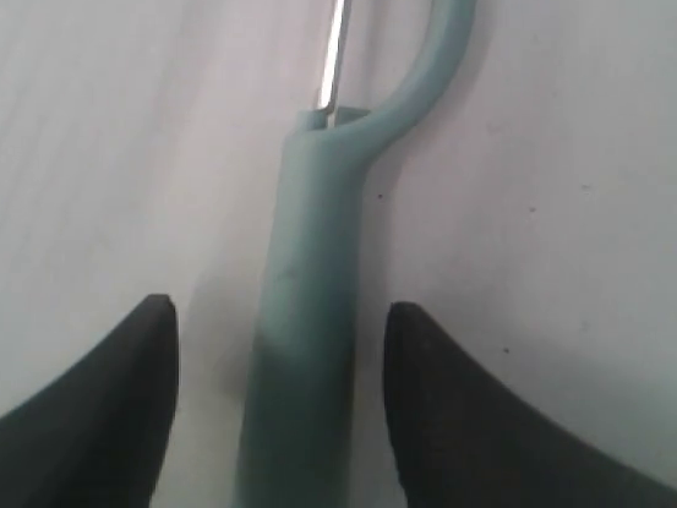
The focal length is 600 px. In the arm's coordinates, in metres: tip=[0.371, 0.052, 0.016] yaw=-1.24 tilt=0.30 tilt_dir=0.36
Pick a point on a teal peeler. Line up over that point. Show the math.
Teal peeler: pixel (317, 287)
Spot straight below the gripper: (280, 349)
Offset right in the image ≈ 0.008 m
Offset up in the image ≈ 0.013 m
Image right, in the arm's axes = (cos(yaw), sin(yaw)) = (cos(-1.24), sin(-1.24)) = (0.325, -0.946)
Image up, in the arm's axes = (-sin(yaw), cos(yaw)) = (0.946, 0.325)
Move = offset right * image right + offset up * image up = 0.008 * (0.325, -0.946) + 0.013 * (0.946, 0.325) = (0.015, -0.003) m
Target = tip + move = (0.371, 0.052) + (0.015, -0.003) = (0.386, 0.049) m
Distance to move = sqrt(0.015^2 + (-0.003)^2) = 0.015 m
Already lined up (within 0.02 m)? 0.015 < 0.02, so yes
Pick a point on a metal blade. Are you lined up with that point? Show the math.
Metal blade: pixel (334, 31)
Spot straight below the gripper: (280, 349)
Offset right in the image ≈ 0.011 m
Offset up in the image ≈ 0.065 m
Image right, in the arm's axes = (cos(yaw), sin(yaw)) = (cos(-1.24), sin(-1.24)) = (0.325, -0.946)
Image up, in the arm's axes = (-sin(yaw), cos(yaw)) = (0.946, 0.325)
Move = offset right * image right + offset up * image up = 0.011 * (0.325, -0.946) + 0.065 * (0.946, 0.325) = (0.065, 0.011) m
Target = tip + move = (0.371, 0.052) + (0.065, 0.011) = (0.436, 0.063) m
Distance to move = sqrt(0.065^2 + 0.011^2) = 0.066 m
Lined up (within 0.02 m)? 0.066 >= 0.02, so no
